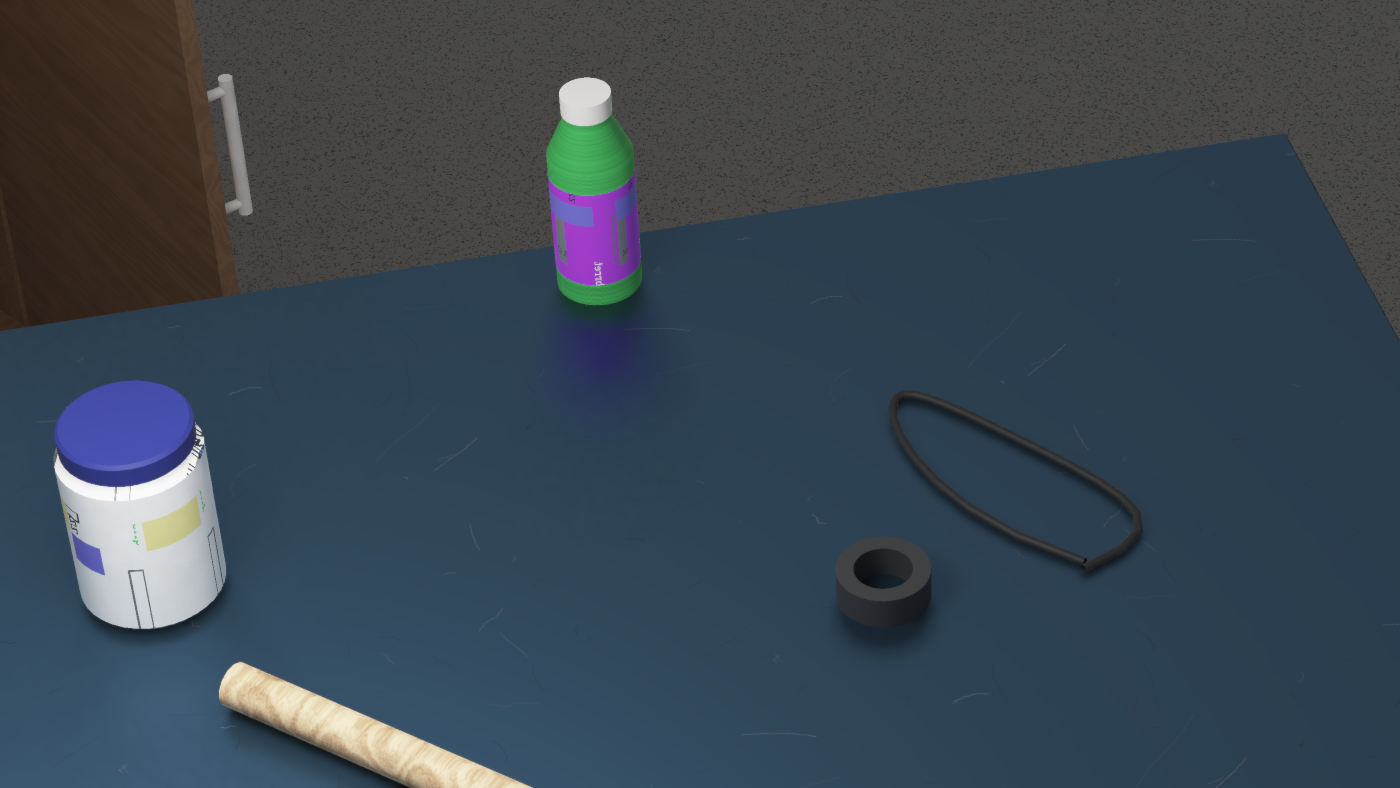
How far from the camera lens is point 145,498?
1.926 meters

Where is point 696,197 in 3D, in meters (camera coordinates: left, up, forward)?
(0.004, 0.203, 3.803)

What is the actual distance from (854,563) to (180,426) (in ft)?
1.199

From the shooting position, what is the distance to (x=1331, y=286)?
2.172 m

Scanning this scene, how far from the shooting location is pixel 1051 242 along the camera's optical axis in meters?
2.218

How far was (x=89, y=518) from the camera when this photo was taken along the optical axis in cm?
193.8

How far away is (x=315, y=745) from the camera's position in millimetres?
1905

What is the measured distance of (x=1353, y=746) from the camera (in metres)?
1.881

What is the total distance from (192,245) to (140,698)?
92.4 cm

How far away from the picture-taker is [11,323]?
10.691ft

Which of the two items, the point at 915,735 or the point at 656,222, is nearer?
the point at 915,735

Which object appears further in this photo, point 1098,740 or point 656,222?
point 656,222

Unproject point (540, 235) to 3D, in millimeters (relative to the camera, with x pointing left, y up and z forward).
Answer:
(163, 162, 3765)

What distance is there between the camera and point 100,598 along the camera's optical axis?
197.8 cm

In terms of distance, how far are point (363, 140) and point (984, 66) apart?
670 mm

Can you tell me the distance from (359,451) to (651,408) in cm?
16.9

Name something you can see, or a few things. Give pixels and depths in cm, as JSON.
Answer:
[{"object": "bottle", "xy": [593, 198], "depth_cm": 214.0}]
